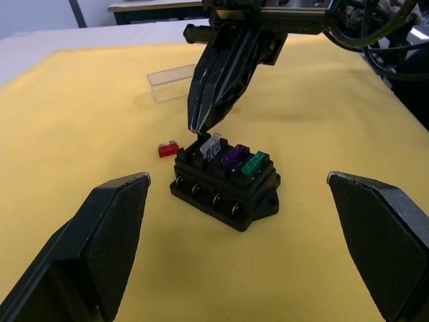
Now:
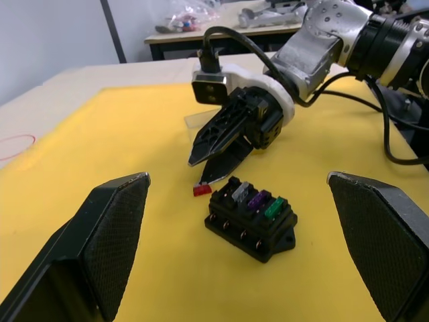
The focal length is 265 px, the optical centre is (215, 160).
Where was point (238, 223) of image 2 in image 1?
[211, 186]
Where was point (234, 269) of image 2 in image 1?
[207, 240]
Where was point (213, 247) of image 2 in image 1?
[181, 216]
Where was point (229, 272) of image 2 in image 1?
[200, 244]
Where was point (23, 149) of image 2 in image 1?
out of view
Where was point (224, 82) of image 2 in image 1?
moved
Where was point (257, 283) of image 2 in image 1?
[235, 255]
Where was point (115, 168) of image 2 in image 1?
[65, 134]
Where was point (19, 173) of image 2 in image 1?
out of view
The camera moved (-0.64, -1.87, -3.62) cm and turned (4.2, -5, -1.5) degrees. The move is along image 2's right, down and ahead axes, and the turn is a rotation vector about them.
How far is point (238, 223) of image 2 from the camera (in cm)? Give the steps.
Match in image 1: (211, 186)
Lens distortion: small
Without the rotation = (211, 186) rotated by (-4.2, 5, 1.5) degrees = (233, 206)
Disparity in y = 206 - 223 = -17 px
Pixels from centre = 206 - 160 = 46 px
Depth = (focal length * move down - pixels from centre * move ahead) / disparity = (265 * (-1.87) - 46 * (-3.62)) / (-17) = (-495.55 - (-166.52)) / (-17) = -329.03 / (-17) = 19.4 cm
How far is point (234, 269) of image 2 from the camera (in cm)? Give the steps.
Match in image 1: (207, 240)
Lens distortion: small
Without the rotation = (207, 240) rotated by (-4.2, 5, 1.5) degrees = (228, 262)
Disparity in y = 262 - 269 = -7 px, too small to triangulate
Estimated depth ≈ 18.0 cm
